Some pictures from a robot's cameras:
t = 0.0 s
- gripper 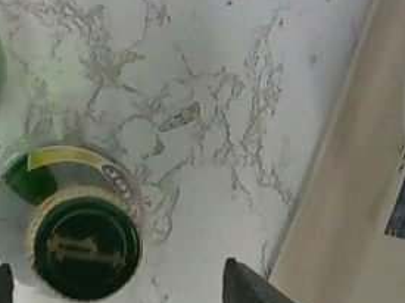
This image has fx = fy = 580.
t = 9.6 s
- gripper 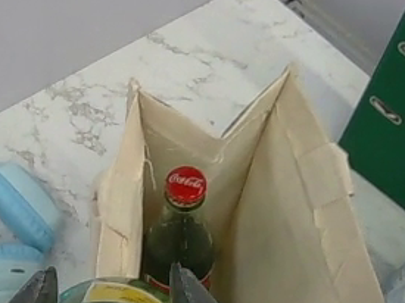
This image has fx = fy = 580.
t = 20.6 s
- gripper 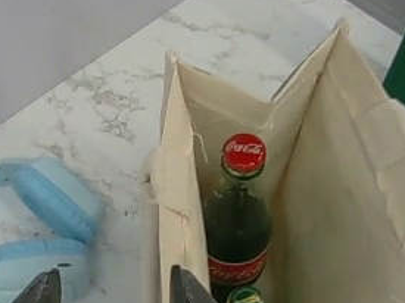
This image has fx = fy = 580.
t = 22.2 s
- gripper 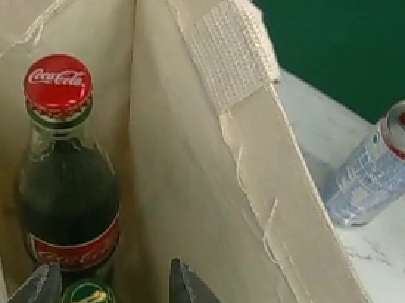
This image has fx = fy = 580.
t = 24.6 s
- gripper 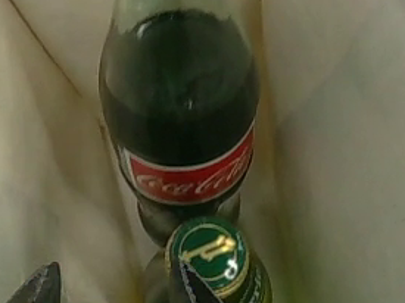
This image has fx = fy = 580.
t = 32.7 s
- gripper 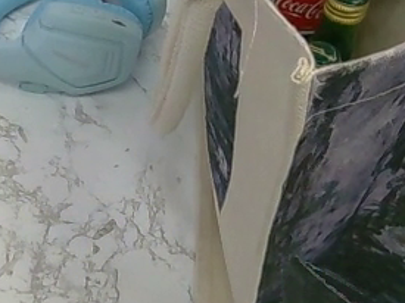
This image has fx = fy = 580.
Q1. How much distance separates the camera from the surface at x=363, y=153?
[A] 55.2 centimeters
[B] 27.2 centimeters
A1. [B] 27.2 centimeters

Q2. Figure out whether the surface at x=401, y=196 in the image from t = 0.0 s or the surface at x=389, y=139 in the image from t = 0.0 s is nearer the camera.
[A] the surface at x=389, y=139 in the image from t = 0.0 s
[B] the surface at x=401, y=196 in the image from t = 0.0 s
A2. [B] the surface at x=401, y=196 in the image from t = 0.0 s

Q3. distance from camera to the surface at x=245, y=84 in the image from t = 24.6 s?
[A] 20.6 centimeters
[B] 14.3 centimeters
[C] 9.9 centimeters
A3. [A] 20.6 centimeters

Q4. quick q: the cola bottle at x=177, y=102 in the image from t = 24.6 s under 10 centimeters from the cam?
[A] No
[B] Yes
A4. [A] No

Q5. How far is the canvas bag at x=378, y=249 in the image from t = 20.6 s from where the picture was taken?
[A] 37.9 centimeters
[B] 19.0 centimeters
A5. [A] 37.9 centimeters

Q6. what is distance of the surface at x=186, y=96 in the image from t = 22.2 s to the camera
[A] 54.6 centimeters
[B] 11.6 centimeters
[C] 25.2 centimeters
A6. [C] 25.2 centimeters

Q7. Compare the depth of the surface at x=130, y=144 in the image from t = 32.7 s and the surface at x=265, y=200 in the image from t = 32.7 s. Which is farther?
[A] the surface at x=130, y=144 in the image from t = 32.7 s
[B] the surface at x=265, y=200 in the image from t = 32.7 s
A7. [A] the surface at x=130, y=144 in the image from t = 32.7 s

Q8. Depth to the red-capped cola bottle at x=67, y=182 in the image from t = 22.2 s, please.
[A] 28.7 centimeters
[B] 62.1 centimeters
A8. [A] 28.7 centimeters

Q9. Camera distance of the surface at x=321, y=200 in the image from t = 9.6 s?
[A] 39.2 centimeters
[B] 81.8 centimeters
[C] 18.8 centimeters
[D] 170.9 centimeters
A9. [A] 39.2 centimeters

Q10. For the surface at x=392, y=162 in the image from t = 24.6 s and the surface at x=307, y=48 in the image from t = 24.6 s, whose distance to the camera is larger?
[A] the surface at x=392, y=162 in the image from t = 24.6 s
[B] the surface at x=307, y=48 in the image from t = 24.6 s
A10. [B] the surface at x=307, y=48 in the image from t = 24.6 s

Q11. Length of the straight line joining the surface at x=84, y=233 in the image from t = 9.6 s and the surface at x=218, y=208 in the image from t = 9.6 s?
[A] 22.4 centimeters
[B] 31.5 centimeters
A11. [A] 22.4 centimeters

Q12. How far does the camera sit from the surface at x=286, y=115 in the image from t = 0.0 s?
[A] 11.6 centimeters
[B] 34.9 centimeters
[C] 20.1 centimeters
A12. [B] 34.9 centimeters

